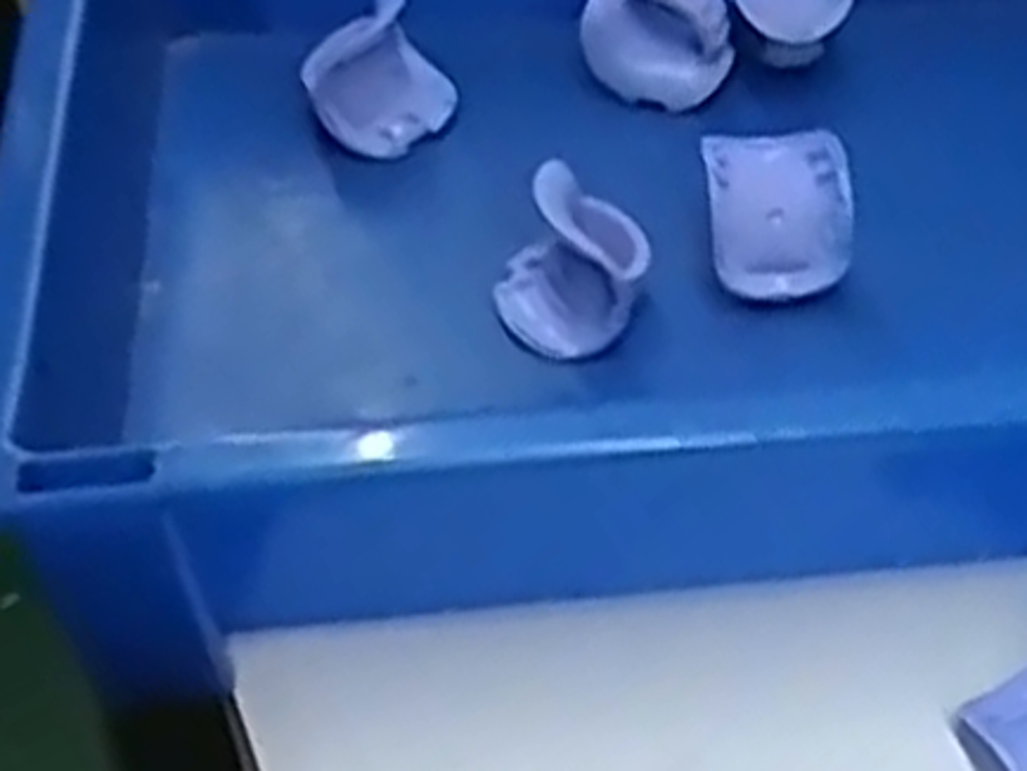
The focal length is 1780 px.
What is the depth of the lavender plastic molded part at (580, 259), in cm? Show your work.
Edge pixels: (601, 199), (543, 357)
Real size ≈ 3.7 cm
Apparent size = √((601 - 543)² + (357 - 199)²) = 168 px
Distance from the camera = focal length · real size / apparent size = 1780 · 3.7 / 168 = 39.2 cm
